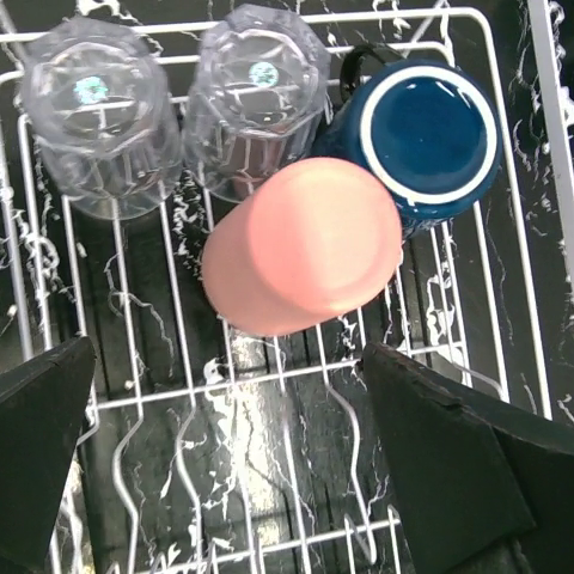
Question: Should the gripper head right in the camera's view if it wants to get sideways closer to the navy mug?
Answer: Yes.

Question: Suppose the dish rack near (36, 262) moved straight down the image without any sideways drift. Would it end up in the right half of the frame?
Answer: No.

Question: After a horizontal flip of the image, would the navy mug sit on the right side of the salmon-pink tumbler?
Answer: No.

